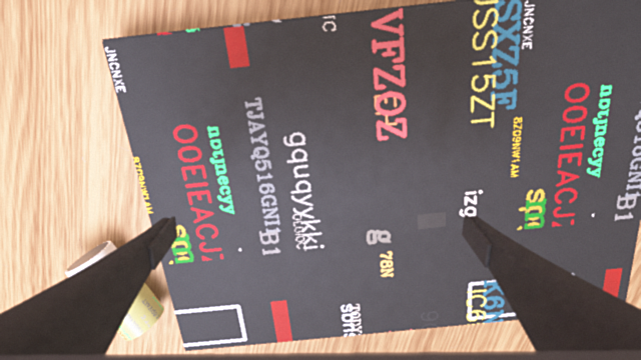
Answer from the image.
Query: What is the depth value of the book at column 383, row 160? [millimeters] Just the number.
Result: 198
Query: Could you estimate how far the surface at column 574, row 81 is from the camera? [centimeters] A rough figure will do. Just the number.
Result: 19
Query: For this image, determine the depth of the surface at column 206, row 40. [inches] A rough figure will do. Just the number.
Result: 7
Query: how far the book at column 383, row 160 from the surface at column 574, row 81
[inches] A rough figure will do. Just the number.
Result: 4
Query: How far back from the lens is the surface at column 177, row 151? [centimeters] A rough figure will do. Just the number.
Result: 20
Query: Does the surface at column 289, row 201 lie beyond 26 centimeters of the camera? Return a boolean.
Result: False
